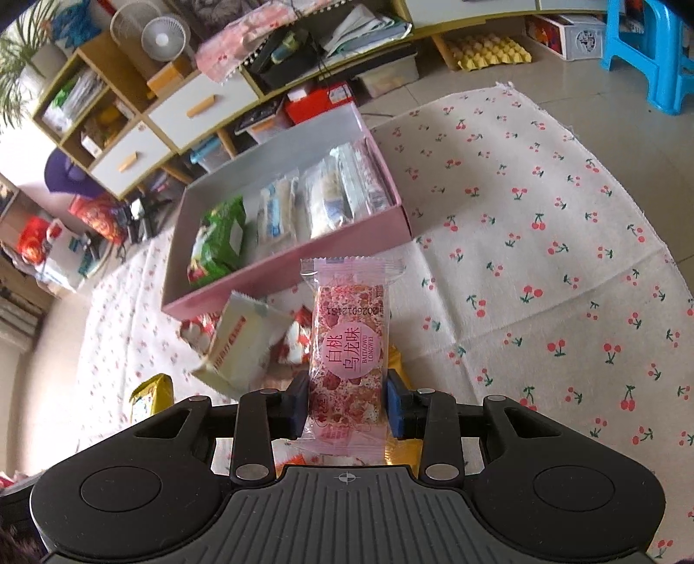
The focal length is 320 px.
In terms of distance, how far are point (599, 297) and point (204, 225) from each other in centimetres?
36.4

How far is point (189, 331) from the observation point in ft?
0.874

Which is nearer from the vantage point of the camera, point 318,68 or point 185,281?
point 185,281

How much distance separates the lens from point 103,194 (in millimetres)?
1071

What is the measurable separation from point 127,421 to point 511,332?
1.338 ft

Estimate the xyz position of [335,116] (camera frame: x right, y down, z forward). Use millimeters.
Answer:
(-16, -216, 339)

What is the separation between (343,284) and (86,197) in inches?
59.05

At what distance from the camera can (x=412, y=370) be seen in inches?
8.46

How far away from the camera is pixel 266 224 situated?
0.998ft

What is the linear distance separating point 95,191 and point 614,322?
1.606 metres

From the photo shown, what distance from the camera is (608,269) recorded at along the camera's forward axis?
0.179 m

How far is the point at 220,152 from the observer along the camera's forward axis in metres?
1.060

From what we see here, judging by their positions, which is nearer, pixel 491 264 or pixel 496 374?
pixel 496 374

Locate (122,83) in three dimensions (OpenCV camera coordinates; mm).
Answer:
(-758, -722, 699)

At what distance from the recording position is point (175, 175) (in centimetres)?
107.8

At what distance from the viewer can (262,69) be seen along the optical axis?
77.6 centimetres

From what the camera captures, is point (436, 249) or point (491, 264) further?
point (436, 249)
